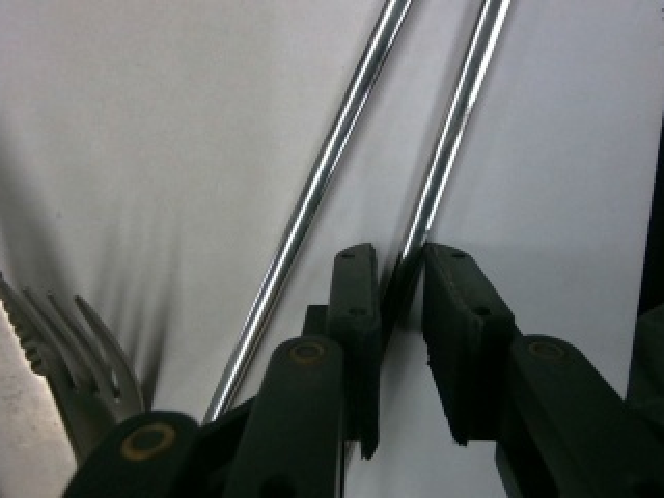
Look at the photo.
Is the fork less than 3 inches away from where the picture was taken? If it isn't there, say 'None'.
No.

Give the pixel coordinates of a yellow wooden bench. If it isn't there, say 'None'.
None

